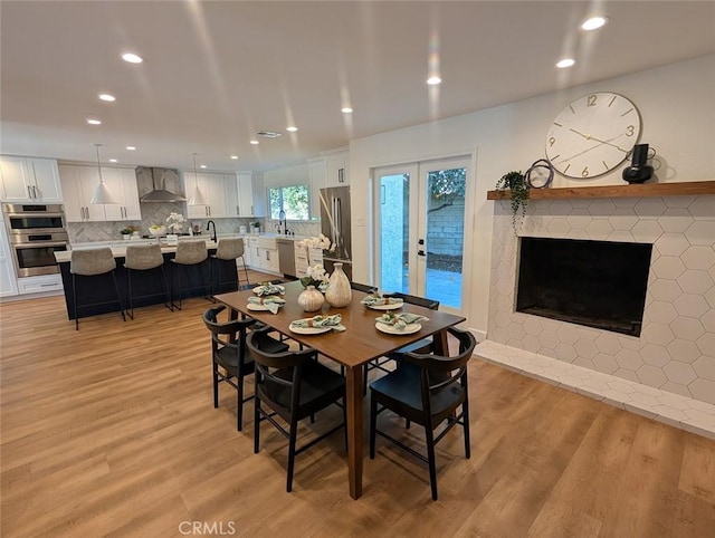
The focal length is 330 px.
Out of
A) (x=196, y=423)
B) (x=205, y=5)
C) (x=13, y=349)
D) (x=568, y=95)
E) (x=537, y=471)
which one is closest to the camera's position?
(x=205, y=5)

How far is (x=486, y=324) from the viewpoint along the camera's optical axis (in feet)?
12.0

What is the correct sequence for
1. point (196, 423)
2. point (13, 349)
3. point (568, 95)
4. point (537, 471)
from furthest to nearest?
point (13, 349), point (568, 95), point (196, 423), point (537, 471)

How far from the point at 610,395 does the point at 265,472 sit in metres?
2.61

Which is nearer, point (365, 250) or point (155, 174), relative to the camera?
point (365, 250)

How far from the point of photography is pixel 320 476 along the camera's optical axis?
1918 mm

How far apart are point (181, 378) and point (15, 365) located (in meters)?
1.88

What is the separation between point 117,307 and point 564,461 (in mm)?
5833

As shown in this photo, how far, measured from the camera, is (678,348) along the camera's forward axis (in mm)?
2506

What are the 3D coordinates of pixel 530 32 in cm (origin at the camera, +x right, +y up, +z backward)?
(101, 139, -194)

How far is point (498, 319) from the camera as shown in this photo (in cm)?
352

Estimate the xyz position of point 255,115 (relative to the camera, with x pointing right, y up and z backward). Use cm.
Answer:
(-107, 161, -347)

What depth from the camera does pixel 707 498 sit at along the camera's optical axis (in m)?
1.74

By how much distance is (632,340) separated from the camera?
8.88 feet

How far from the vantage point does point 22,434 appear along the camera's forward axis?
7.59 feet

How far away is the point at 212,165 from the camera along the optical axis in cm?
713

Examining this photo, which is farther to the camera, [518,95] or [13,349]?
[13,349]

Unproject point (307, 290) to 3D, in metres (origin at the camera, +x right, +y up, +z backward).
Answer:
(-0.36, -0.16, -2.40)

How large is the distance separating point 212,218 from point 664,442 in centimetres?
849

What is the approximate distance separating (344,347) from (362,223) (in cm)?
330

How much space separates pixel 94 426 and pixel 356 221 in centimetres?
370

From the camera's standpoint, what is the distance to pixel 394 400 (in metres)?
1.84

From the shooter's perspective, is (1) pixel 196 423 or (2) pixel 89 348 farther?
(2) pixel 89 348
